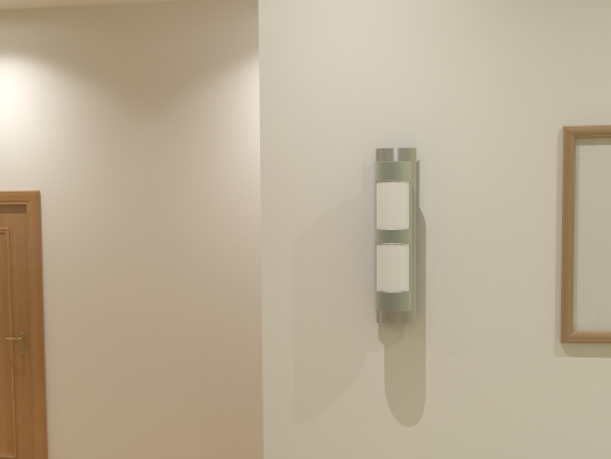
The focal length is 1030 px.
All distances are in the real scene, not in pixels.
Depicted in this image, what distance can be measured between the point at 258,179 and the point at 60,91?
4.97 ft

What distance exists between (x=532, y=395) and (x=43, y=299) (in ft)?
15.1

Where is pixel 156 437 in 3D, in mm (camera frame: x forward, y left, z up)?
(7038, 1024, -1427)

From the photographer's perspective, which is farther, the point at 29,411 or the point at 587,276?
the point at 29,411

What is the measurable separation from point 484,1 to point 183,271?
157 inches

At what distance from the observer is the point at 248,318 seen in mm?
6898

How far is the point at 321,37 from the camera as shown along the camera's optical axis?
11.6ft

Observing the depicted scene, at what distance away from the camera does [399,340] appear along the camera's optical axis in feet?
11.4

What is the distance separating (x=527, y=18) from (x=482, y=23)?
5.7 inches

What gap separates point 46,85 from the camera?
7.19 meters

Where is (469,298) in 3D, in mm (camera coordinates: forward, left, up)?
(3422, -545, -229)

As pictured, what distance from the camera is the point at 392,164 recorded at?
3332mm

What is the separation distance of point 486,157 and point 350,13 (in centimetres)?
66

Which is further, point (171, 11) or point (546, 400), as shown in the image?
point (171, 11)

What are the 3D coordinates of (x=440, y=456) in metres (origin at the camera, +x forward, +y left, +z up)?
(3.44, -0.46, -0.76)

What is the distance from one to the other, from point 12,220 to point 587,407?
4956 mm

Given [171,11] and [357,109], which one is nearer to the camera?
[357,109]

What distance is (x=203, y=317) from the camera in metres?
6.96

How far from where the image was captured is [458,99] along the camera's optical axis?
135 inches

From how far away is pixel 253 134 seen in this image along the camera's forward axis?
6.88 meters

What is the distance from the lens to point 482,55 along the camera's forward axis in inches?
134
